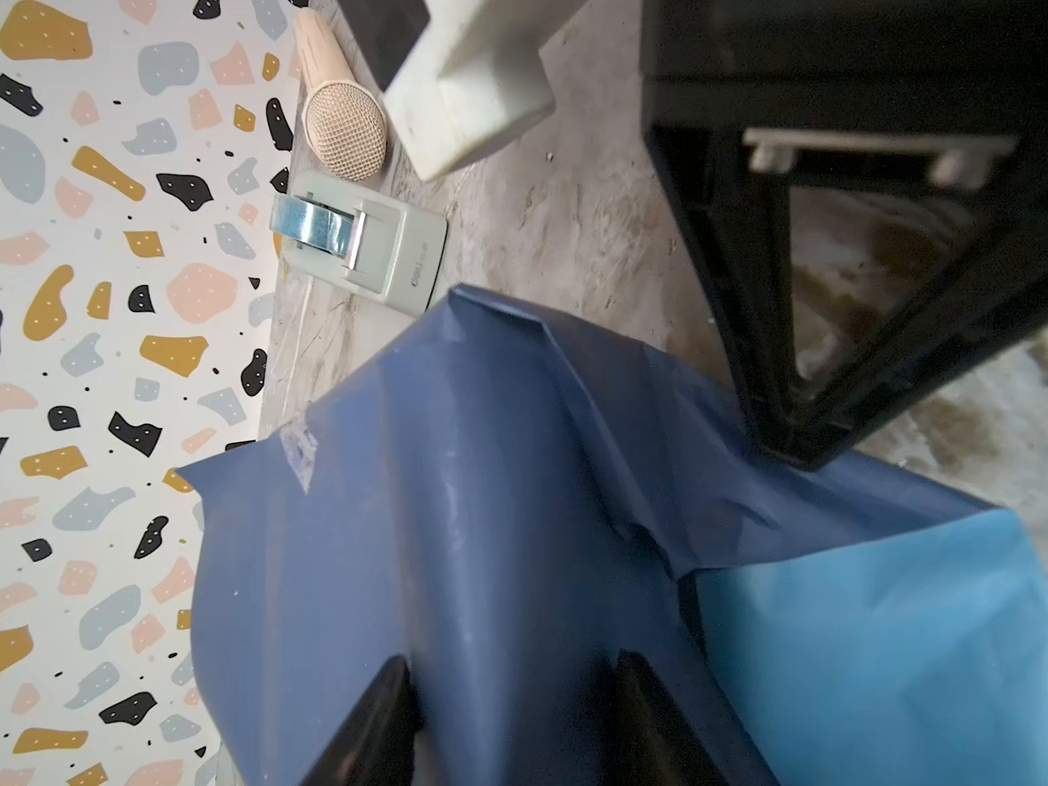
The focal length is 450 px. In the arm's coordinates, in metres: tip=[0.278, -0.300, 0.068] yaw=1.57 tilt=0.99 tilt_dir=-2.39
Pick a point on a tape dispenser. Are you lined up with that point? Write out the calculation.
Tape dispenser: pixel (371, 246)
Where the gripper would land, going straight down: (517, 691)
Error right in the image ≈ -0.122 m
Error up in the image ≈ 0.157 m
Image right, in the arm's axes = (cos(yaw), sin(yaw)) = (cos(1.57), sin(1.57)) = (0.001, 1.000)
Image up, in the arm's axes = (-sin(yaw), cos(yaw)) = (-1.000, 0.001)
Move = error right × image right + error up × image up = -0.122 × (0.001, 1.000) + 0.157 × (-1.000, 0.001) = (-0.157, -0.122) m
Goal = tip + move = (0.278, -0.300) + (-0.157, -0.122) = (0.121, -0.422) m
Length of the move = √((-0.157)² + (-0.122)²) = 0.199 m
Lined up (within 0.02 m)? 0.199 ≥ 0.02, so no
